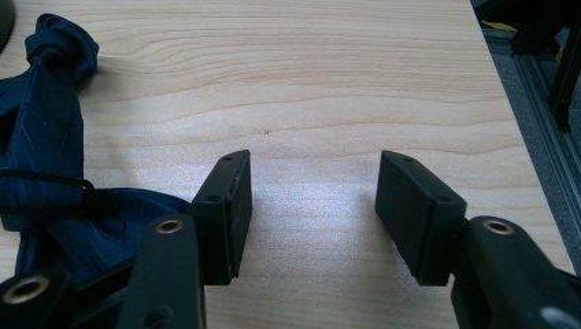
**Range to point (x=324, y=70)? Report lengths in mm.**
144 mm

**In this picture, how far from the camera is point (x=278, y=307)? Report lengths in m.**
0.09 m

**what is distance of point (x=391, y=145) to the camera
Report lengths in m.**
0.12 m

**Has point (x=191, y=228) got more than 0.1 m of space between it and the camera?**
No

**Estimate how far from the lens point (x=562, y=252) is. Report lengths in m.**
0.10 m

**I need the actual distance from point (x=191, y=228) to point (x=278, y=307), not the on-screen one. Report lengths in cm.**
5 cm

